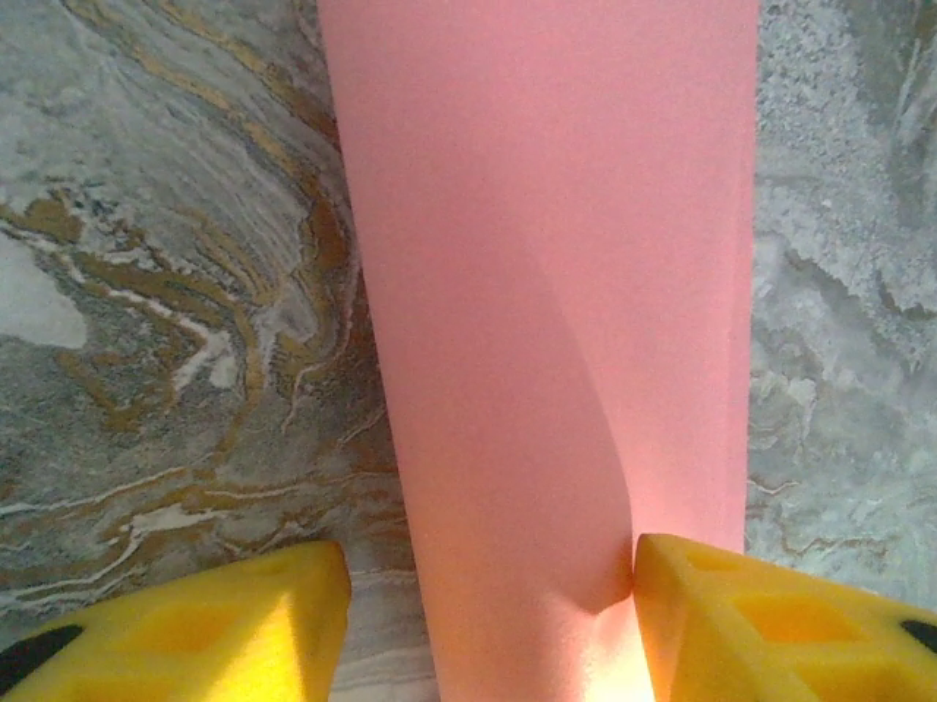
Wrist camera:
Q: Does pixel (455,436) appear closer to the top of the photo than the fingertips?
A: Yes.
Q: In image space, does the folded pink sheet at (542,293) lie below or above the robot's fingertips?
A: Above.
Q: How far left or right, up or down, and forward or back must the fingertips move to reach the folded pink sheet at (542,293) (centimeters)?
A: Right 0.9cm, then up 4.1cm, then forward 1.6cm.
